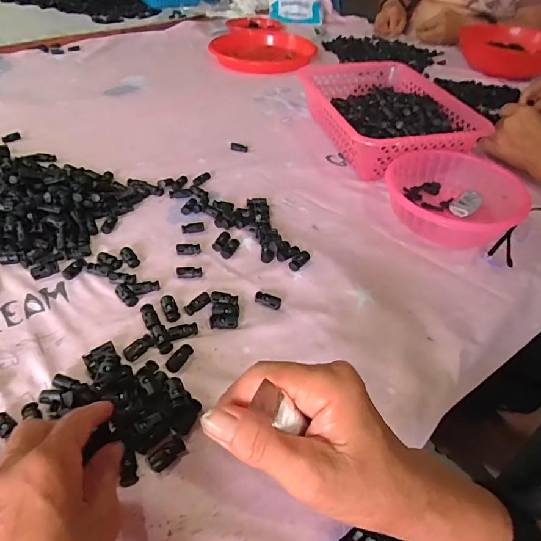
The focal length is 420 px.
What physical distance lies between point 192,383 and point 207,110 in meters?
0.56

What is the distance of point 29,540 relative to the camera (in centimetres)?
20.3

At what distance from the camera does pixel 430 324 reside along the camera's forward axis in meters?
0.41

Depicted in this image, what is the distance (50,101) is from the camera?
0.77m

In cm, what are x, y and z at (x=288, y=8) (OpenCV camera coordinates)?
(5.0, -72.0, 114.3)

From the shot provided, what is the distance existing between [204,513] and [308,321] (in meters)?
0.19

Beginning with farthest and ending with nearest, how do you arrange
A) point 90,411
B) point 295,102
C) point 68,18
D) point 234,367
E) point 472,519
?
1. point 68,18
2. point 295,102
3. point 234,367
4. point 90,411
5. point 472,519

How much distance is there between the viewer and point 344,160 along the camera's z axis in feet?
2.10

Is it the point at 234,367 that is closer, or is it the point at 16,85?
the point at 234,367

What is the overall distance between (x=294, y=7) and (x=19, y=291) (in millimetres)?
1086

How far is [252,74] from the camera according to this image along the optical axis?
88.6cm

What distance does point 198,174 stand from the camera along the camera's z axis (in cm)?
58.7

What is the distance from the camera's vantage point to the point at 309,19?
116.0 centimetres

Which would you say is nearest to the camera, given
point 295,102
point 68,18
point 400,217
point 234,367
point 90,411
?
point 90,411

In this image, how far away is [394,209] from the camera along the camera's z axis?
0.53 meters

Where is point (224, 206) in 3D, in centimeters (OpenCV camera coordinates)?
(-5.9, -8.2, 53.4)

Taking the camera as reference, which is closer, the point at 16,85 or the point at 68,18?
the point at 16,85

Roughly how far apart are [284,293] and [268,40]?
791mm

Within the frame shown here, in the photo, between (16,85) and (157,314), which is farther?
(16,85)

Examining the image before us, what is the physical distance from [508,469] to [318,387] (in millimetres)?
751

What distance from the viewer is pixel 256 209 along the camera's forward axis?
1.754ft

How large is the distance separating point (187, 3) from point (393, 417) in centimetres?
134.5

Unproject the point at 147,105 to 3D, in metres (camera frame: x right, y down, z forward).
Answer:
(-0.229, -0.307, 0.772)
